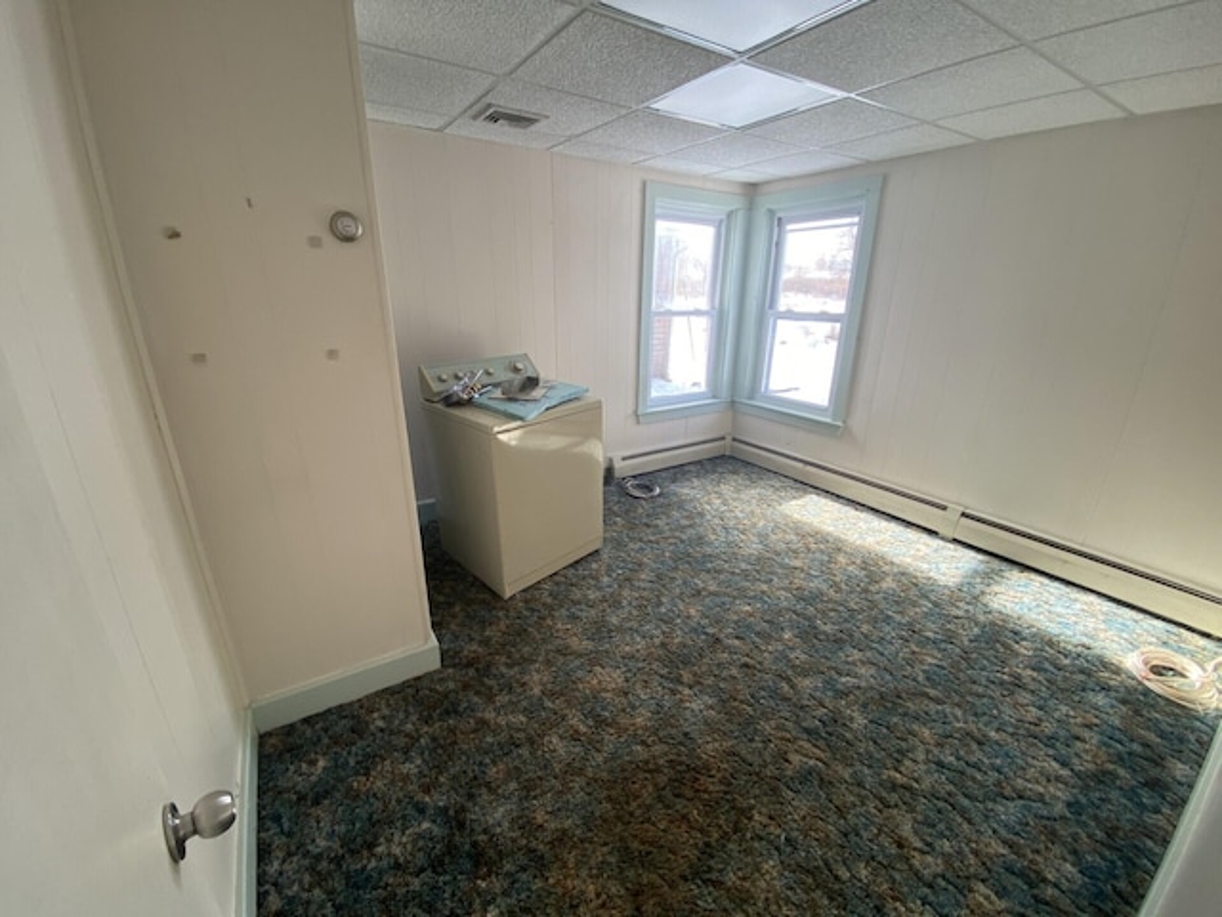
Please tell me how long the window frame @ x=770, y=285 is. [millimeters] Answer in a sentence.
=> The longest visible dimension of the window frame @ x=770, y=285 is 1542 millimeters.
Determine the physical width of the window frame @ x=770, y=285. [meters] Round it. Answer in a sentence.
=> The window frame @ x=770, y=285 is roughly 0.75 meters across.
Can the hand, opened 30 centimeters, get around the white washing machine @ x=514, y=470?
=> No
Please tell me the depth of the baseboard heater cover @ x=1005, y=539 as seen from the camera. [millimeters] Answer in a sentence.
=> In camera coordinates, the baseboard heater cover @ x=1005, y=539 has a depth of 3016 millimeters.
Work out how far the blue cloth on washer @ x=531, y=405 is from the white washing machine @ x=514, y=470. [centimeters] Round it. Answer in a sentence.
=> The segment joining the blue cloth on washer @ x=531, y=405 and the white washing machine @ x=514, y=470 has a length of 29 centimeters.
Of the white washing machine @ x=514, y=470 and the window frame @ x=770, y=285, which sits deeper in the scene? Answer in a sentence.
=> Between the white washing machine @ x=514, y=470 and the window frame @ x=770, y=285, the greater distance from the camera belongs to the window frame.
